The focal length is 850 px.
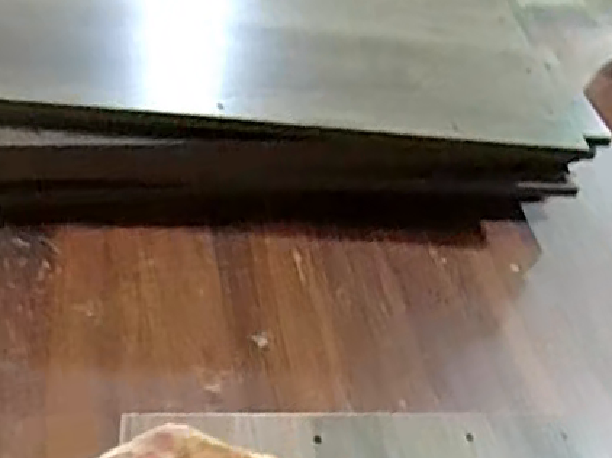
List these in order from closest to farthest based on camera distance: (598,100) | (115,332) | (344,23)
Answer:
1. (115,332)
2. (344,23)
3. (598,100)

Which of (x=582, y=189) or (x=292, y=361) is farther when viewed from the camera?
(x=582, y=189)

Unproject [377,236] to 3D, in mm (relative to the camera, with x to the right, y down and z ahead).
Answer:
(59, 7, 701)

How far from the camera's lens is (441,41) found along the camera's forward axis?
774mm

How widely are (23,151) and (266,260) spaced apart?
197 mm

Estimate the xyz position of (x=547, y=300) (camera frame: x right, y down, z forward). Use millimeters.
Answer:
(196, 58, 692)

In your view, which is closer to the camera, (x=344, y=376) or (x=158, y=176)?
(x=344, y=376)

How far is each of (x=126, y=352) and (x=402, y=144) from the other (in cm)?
26.6

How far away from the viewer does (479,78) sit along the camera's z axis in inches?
29.07

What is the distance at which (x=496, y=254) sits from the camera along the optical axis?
28.07 inches

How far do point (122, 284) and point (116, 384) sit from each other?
3.56 inches

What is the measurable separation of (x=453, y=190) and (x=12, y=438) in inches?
15.80

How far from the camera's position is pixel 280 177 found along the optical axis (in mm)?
686

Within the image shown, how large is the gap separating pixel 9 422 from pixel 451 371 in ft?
1.01

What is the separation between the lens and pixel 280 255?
662mm

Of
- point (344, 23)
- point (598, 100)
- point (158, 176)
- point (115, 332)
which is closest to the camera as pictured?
point (115, 332)

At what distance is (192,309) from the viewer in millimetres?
618

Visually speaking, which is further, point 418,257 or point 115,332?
point 418,257

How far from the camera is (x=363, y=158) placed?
0.68 meters

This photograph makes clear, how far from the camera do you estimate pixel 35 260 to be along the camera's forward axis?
62.1 cm

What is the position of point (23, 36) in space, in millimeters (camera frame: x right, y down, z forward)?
(-227, -155, 677)

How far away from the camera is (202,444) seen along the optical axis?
1.141ft

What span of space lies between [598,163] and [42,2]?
0.53 metres
